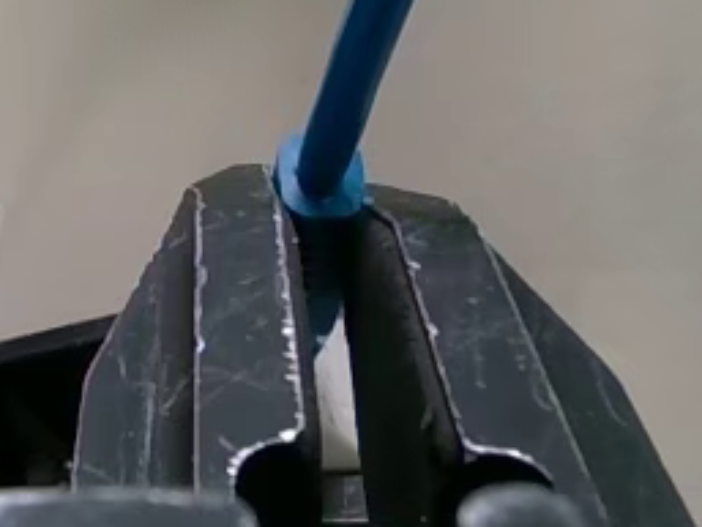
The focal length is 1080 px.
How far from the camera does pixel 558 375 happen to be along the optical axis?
7.2 cm

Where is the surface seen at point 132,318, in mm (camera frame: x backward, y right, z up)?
(-73, -15, -4)

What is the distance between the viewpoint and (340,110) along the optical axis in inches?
3.41

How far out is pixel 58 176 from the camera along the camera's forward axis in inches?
9.04

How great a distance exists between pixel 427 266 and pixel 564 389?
14mm

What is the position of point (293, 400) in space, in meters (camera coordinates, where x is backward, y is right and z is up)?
(-0.065, -0.004, -0.008)

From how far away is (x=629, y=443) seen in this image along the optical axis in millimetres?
69

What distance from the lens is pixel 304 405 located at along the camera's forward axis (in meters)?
0.065

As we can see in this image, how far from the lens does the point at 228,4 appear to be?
0.207 meters

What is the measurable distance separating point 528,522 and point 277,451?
1.6cm

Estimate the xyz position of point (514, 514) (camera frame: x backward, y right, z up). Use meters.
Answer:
(-0.054, 0.008, -0.012)

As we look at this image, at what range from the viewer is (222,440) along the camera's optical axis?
0.206 feet

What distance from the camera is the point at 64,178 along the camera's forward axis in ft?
0.746

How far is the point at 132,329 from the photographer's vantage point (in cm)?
7.2
